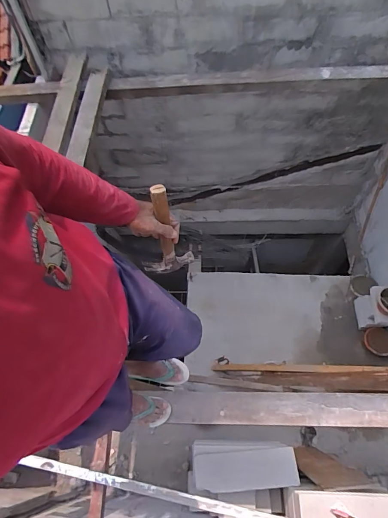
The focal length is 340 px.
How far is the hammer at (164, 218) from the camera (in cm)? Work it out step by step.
Edges: (150, 186), (184, 266)
Real span across the view ≈ 18.8 cm
Span in the image = sqrt((184 - 150)^2 + (266 - 186)^2) = 87 px
Depth = focal length * real span / span in the image = 340 * 18.8 / 87 = 73.5 cm
